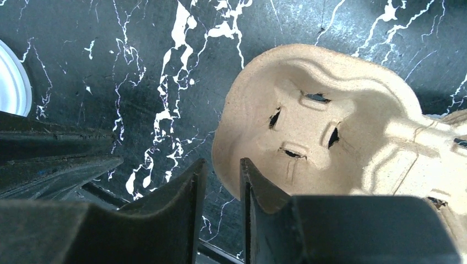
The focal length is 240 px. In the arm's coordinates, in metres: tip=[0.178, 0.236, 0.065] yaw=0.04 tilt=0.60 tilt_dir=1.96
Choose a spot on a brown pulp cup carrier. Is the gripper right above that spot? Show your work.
Brown pulp cup carrier: at (323, 119)
Spot straight below the gripper: (221, 162)
Gap right in the picture ≈ 0.064 m
Gap up in the picture ≈ 0.020 m
Picture right, in the arm's axes = (cos(yaw), sin(yaw)) = (cos(0.04), sin(0.04)) = (0.999, 0.040)
Picture up, in the arm's axes = (-sin(yaw), cos(yaw)) = (-0.040, 0.999)
Move = gap right * picture right + gap up * picture up = 0.064 * (0.999, 0.040) + 0.020 * (-0.040, 0.999) = (0.063, 0.023) m
Target = tip + move = (0.178, 0.236) + (0.063, 0.023) = (0.241, 0.259) m
Length of the move = sqrt(0.063^2 + 0.023^2) = 0.067 m
Lined up (within 0.02 m)? 0.067 >= 0.02, so no
